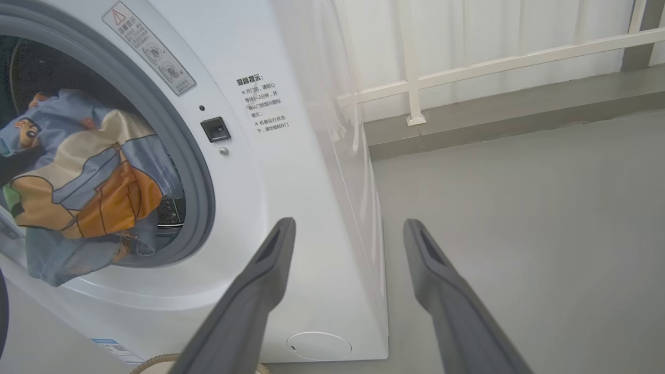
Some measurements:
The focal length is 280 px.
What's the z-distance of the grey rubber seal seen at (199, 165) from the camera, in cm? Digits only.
27.8
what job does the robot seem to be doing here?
loading or unloading laundry
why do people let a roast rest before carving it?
resting helps the meat hold on to its juices when it's cut.
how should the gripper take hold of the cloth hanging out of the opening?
pinch a loose fold of it and pull slowly so it doesn't snag on the rim.
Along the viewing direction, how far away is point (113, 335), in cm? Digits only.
49.5
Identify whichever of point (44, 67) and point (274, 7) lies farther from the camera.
point (44, 67)
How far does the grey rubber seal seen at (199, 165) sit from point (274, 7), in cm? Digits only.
17.0
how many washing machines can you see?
just one
